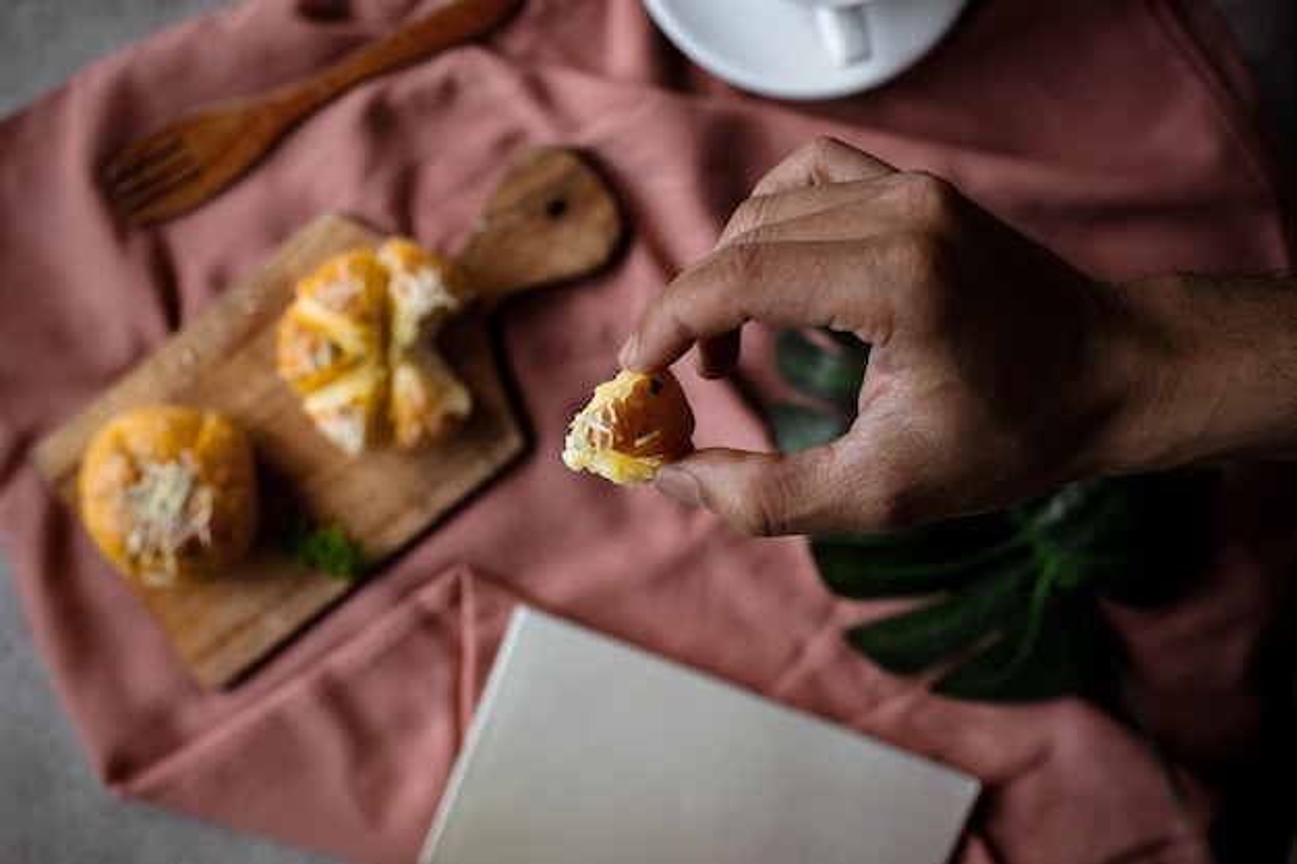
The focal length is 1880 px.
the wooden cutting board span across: 134 mm
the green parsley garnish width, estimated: 20 mm
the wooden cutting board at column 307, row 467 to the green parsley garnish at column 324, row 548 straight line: 38 mm
